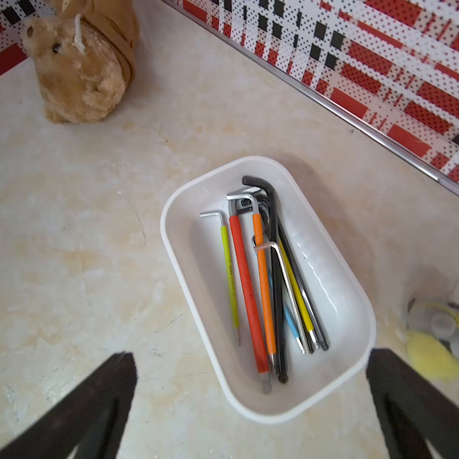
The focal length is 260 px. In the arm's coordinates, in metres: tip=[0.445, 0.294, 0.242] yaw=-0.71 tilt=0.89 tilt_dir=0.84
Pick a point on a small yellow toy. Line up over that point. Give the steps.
Small yellow toy: pixel (435, 345)
Going straight down, the gripper lands at: (243, 359)
Gap right in the picture ≈ 0.202 m
Gap up in the picture ≈ 0.014 m
Picture right, in the arm's axes = (cos(yaw), sin(yaw)) = (cos(-0.71), sin(-0.71)) = (0.758, -0.652)
Picture up, in the arm's axes = (-sin(yaw), cos(yaw)) = (0.652, 0.758)
Move = gap right * picture right + gap up * picture up = 0.202 * (0.758, -0.652) + 0.014 * (0.652, 0.758) = (0.162, -0.121) m
New position = tip + move = (0.445, 0.294) + (0.162, -0.121) = (0.607, 0.173) m
Length of the move = sqrt(0.162^2 + (-0.121)^2) = 0.202 m
Lined up before moving (within 0.02 m)? 0.202 >= 0.02, so no
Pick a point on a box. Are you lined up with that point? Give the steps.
Box: pixel (336, 278)
Going straight down, the gripper lands at: (243, 359)
Gap right in the picture ≈ 0.113 m
Gap up in the picture ≈ 0.084 m
Picture right, in the arm's axes = (cos(yaw), sin(yaw)) = (cos(-0.71), sin(-0.71)) = (0.758, -0.652)
Picture up, in the arm's axes = (-sin(yaw), cos(yaw)) = (0.652, 0.758)
Move = gap right * picture right + gap up * picture up = 0.113 * (0.758, -0.652) + 0.084 * (0.652, 0.758) = (0.140, -0.010) m
New position = tip + move = (0.445, 0.294) + (0.140, -0.010) = (0.585, 0.284) m
Length of the move = sqrt(0.140^2 + (-0.010)^2) = 0.140 m
Lined up (within 0.02 m)? 0.140 >= 0.02, so no
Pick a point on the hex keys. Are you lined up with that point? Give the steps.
Hex keys: pixel (265, 288)
Going straight down, the gripper lands at: (243, 359)
Gap right in the picture ≈ 0.026 m
Gap up in the picture ≈ 0.074 m
Picture right, in the arm's axes = (cos(yaw), sin(yaw)) = (cos(-0.71), sin(-0.71)) = (0.758, -0.652)
Picture up, in the arm's axes = (-sin(yaw), cos(yaw)) = (0.652, 0.758)
Move = gap right * picture right + gap up * picture up = 0.026 * (0.758, -0.652) + 0.074 * (0.652, 0.758) = (0.068, 0.039) m
New position = tip + move = (0.445, 0.294) + (0.068, 0.039) = (0.513, 0.333) m
Length of the move = sqrt(0.068^2 + 0.039^2) = 0.078 m
Lined up (within 0.02 m)? 0.078 >= 0.02, so no
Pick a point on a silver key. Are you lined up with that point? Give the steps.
Silver key: pixel (287, 284)
Going straight down, the gripper lands at: (243, 359)
Gap right in the picture ≈ 0.054 m
Gap up in the picture ≈ 0.080 m
Picture right, in the arm's axes = (cos(yaw), sin(yaw)) = (cos(-0.71), sin(-0.71)) = (0.758, -0.652)
Picture up, in the arm's axes = (-sin(yaw), cos(yaw)) = (0.652, 0.758)
Move = gap right * picture right + gap up * picture up = 0.054 * (0.758, -0.652) + 0.080 * (0.652, 0.758) = (0.093, 0.025) m
New position = tip + move = (0.445, 0.294) + (0.093, 0.025) = (0.538, 0.319) m
Length of the move = sqrt(0.093^2 + 0.025^2) = 0.096 m
Lined up (within 0.02 m)? 0.096 >= 0.02, so no
